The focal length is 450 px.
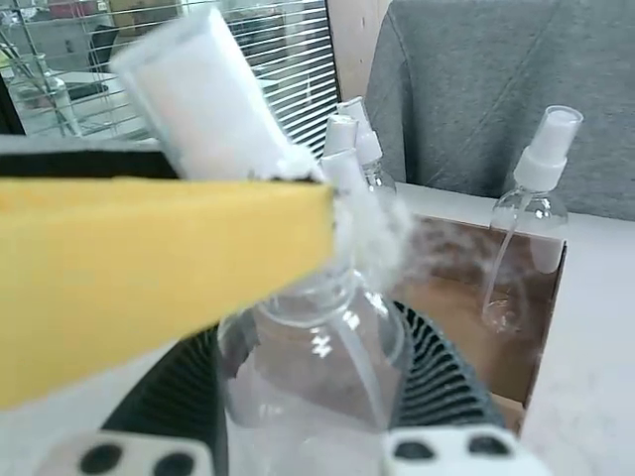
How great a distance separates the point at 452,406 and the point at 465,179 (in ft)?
1.616

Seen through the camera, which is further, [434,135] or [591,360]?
[434,135]

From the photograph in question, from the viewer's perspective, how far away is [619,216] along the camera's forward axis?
1.444 feet

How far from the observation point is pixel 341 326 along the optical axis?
0.101 meters

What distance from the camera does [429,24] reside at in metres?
0.483

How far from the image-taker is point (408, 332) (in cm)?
10.9

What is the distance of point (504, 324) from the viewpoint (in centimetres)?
35.4

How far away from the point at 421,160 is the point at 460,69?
0.118 m

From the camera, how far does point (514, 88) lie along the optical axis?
0.460 metres

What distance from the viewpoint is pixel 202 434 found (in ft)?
0.265

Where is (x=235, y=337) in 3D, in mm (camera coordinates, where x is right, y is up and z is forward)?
(-21, -23, 105)

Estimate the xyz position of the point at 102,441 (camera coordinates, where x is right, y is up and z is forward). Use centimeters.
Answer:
(-3.7, -3.3, 7.3)

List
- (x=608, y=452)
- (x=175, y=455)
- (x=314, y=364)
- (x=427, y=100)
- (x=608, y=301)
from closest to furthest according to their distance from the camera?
1. (x=175, y=455)
2. (x=314, y=364)
3. (x=608, y=452)
4. (x=608, y=301)
5. (x=427, y=100)

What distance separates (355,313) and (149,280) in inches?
2.04

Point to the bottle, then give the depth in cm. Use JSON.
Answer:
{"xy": [299, 396], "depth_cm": 10.5}

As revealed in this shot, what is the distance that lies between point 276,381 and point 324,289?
0.026m

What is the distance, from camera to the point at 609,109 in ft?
1.352

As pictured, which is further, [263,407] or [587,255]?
[587,255]
